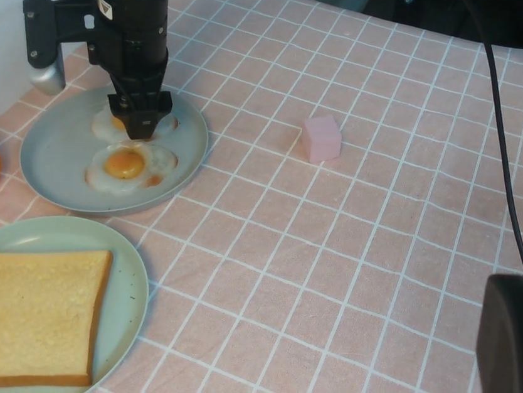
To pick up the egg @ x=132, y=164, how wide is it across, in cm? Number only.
9.5

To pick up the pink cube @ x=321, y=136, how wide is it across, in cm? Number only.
4.3

